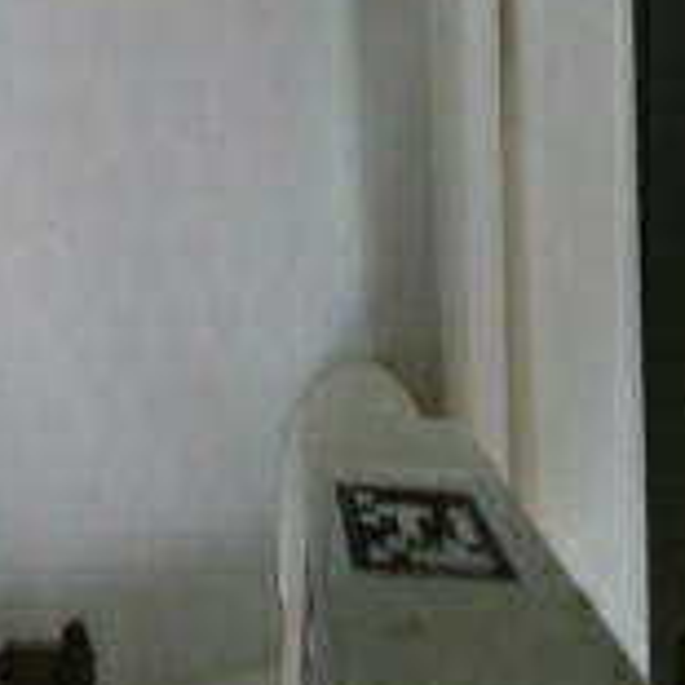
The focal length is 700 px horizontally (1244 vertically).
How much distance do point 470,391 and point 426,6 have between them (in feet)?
0.15

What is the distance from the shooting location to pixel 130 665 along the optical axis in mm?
145

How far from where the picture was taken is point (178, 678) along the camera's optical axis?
0.15 meters

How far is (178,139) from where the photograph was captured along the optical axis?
13.7 centimetres

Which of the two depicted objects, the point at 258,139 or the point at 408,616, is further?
the point at 258,139

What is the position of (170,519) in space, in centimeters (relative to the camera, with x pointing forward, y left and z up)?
(14.3, 3.5, -2.0)

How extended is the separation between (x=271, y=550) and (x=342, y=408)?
0.080 feet

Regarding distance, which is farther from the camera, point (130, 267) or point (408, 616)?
point (130, 267)

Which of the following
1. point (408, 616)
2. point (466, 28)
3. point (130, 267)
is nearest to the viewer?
point (408, 616)

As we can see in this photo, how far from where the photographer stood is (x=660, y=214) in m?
0.15

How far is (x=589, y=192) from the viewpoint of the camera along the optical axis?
0.398ft

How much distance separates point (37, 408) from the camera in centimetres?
13.9

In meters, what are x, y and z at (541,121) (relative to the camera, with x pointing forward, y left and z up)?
(0.119, -0.034, 0.021)

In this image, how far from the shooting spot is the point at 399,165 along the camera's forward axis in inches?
5.60

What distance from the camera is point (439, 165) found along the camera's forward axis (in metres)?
0.14

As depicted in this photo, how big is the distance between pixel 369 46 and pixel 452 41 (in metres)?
0.02

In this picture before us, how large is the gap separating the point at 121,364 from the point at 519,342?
77mm

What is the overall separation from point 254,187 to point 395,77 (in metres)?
0.03

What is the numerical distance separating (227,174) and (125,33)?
2.4cm

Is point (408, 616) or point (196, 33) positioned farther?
point (196, 33)

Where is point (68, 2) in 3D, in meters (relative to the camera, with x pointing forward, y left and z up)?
(0.132, 0.052, 0.036)

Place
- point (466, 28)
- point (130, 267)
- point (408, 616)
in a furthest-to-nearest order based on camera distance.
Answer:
point (130, 267)
point (466, 28)
point (408, 616)

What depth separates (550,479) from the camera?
12.6 cm
